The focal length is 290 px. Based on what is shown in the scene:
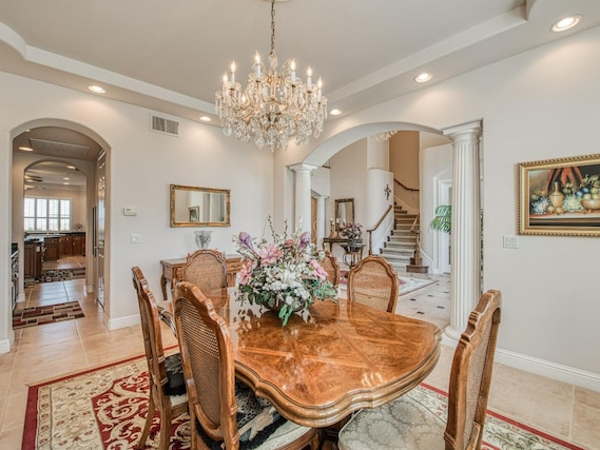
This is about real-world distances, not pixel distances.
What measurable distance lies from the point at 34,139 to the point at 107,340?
11.8 ft

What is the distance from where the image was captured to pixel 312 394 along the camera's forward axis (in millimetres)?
1036

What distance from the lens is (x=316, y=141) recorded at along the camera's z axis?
14.8 ft

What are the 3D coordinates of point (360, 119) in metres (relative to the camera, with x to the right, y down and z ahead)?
(0.82, -1.43, 3.93)

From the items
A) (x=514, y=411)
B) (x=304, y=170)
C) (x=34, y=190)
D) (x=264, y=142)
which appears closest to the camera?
(x=514, y=411)

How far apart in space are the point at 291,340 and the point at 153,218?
331cm

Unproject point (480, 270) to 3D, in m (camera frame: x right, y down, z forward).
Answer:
(1.91, 0.48, 3.01)

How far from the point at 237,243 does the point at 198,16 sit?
1928 millimetres

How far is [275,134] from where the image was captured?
2654 millimetres

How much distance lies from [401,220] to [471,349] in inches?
371

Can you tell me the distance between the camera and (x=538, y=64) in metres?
2.50

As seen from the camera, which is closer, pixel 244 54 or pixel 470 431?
pixel 470 431

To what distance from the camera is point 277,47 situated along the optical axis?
2.84 metres

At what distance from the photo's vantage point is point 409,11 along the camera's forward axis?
2.29m

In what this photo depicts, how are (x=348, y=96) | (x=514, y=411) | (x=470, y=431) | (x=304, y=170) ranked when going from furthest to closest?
(x=304, y=170) → (x=348, y=96) → (x=514, y=411) → (x=470, y=431)

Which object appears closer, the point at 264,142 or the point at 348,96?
the point at 264,142

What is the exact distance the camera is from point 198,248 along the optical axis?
14.5 ft

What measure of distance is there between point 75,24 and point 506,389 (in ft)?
15.5

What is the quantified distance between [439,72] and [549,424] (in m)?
3.10

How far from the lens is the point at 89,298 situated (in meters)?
5.27

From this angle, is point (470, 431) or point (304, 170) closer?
point (470, 431)

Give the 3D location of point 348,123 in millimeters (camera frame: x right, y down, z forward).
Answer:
(690, -1426, 4079)

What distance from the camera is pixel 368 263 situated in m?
2.41
